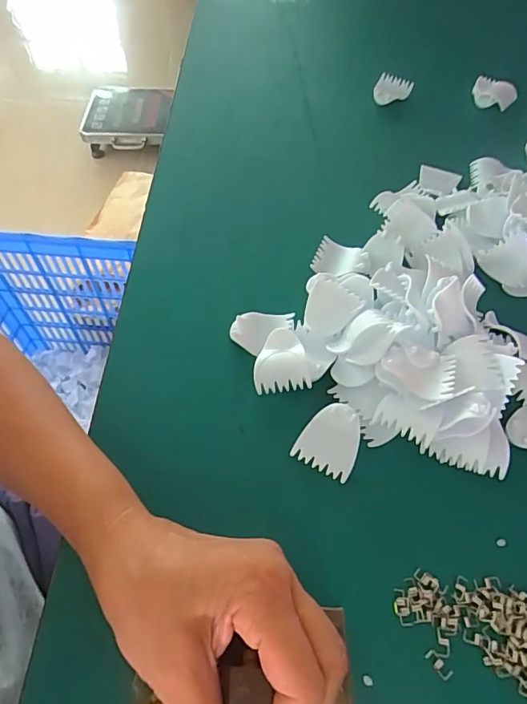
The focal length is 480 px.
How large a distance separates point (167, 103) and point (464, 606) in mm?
1648

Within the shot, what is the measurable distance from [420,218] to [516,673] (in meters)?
0.331

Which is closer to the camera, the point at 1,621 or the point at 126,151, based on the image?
the point at 1,621

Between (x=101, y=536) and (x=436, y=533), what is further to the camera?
(x=436, y=533)

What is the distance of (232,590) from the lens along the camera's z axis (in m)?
0.202

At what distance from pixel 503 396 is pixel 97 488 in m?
0.253

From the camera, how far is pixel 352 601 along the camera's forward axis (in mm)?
272

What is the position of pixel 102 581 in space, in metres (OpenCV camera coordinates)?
(-0.075, 0.106, 0.222)

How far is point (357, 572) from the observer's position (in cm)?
28.1

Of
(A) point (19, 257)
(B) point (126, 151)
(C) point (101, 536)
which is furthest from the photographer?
(B) point (126, 151)

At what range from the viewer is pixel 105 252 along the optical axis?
2.831 ft

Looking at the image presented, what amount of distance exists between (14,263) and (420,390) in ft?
2.772

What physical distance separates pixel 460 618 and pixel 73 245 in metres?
0.818

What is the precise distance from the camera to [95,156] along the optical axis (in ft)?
5.105

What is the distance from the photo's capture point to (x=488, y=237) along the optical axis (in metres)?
0.415

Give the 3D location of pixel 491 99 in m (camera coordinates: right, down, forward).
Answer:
(0.276, -0.305, 0.580)

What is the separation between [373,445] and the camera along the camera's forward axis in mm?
322

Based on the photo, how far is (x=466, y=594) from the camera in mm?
274

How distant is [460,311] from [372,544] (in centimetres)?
17.1

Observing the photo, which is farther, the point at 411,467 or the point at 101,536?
the point at 411,467

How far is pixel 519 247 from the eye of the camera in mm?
392

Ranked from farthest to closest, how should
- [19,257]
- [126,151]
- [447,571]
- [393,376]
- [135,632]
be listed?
[126,151] > [19,257] > [393,376] > [447,571] > [135,632]

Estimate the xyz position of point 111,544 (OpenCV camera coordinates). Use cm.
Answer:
(-7.2, 9.1, 22.6)
